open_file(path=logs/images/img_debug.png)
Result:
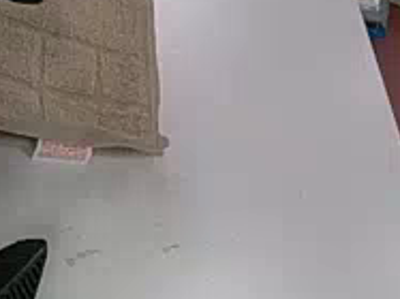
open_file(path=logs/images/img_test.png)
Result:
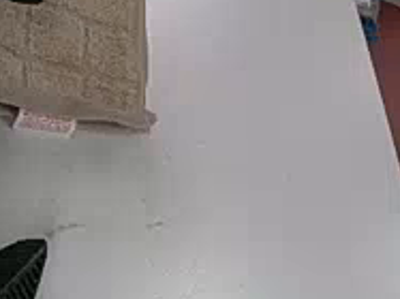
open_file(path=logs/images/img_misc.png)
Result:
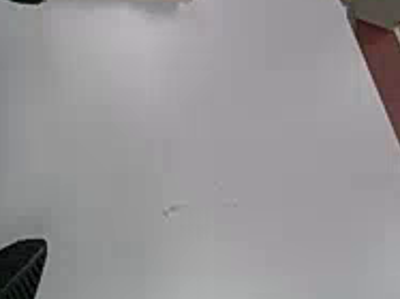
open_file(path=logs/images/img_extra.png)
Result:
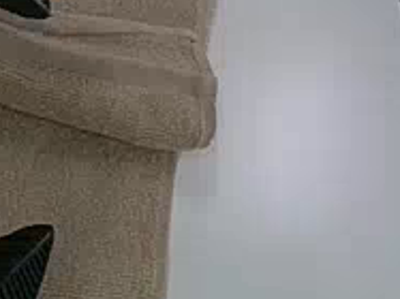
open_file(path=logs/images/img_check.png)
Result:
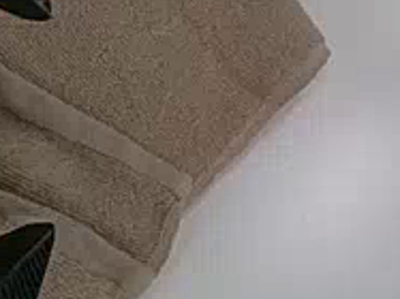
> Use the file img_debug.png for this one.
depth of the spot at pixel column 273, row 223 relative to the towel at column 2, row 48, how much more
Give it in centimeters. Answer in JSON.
{"estimate_cm": 7.3}
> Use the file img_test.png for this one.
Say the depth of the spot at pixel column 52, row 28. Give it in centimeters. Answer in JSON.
{"estimate_cm": 23.1}
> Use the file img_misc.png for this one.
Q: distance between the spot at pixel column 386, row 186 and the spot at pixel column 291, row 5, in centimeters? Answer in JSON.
{"estimate_cm": 20.6}
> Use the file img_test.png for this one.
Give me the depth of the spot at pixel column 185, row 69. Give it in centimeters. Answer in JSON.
{"estimate_cm": 28.5}
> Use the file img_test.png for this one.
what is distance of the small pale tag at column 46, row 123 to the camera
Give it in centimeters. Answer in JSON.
{"estimate_cm": 22.1}
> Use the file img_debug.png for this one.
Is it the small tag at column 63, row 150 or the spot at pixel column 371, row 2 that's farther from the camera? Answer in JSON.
{"estimate": "spot at pixel column 371, row 2"}
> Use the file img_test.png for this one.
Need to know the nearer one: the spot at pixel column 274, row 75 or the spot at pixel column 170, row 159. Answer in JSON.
{"estimate": "spot at pixel column 170, row 159"}
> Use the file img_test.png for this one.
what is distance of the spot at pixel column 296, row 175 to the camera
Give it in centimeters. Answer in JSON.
{"estimate_cm": 32.4}
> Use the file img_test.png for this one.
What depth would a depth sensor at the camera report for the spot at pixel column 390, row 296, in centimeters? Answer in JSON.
{"estimate_cm": 35.7}
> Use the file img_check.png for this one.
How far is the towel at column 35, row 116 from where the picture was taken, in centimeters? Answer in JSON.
{"estimate_cm": 22.0}
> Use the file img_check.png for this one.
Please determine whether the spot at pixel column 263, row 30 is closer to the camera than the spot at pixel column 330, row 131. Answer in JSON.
{"estimate": true}
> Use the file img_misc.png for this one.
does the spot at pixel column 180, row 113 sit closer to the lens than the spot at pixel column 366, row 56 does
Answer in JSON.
{"estimate": true}
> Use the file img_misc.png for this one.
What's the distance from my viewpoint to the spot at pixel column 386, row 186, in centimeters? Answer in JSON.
{"estimate_cm": 44.5}
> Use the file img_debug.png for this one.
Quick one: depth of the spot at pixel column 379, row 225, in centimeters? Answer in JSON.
{"estimate_cm": 36.6}
